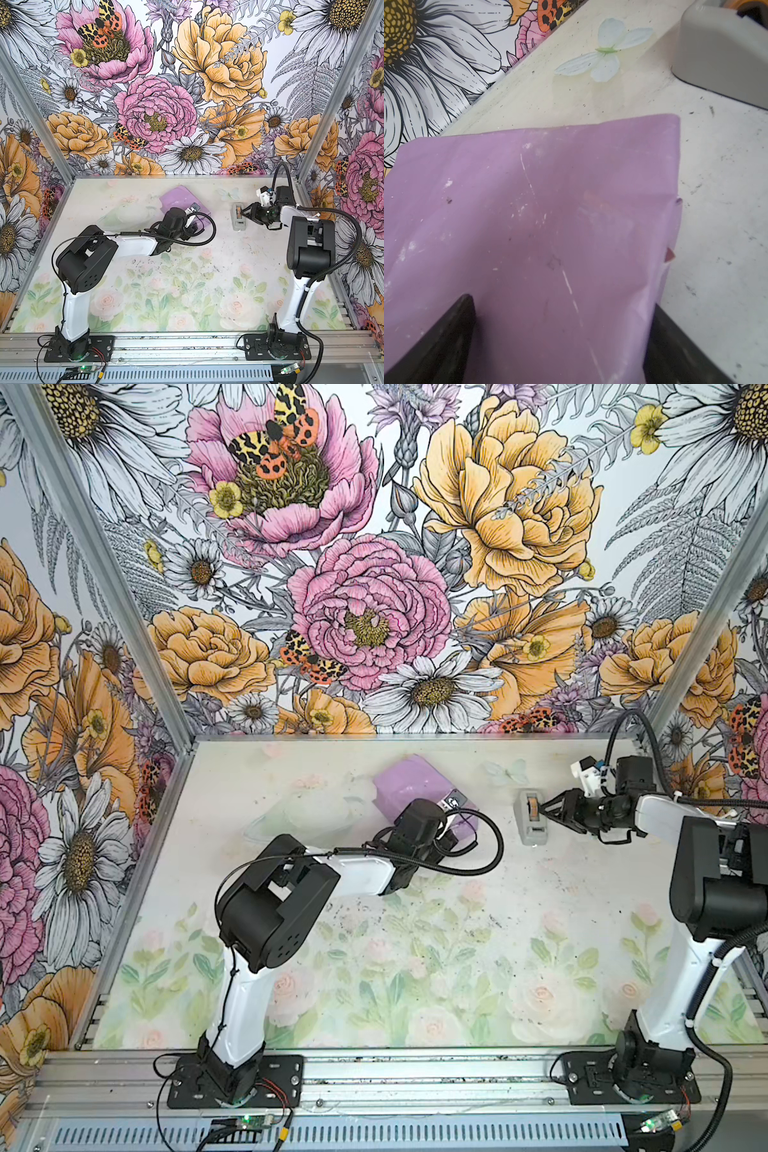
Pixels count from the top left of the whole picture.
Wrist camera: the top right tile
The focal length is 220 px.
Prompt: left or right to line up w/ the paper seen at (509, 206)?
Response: left

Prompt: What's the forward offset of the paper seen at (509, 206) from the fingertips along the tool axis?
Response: 0.036 meters

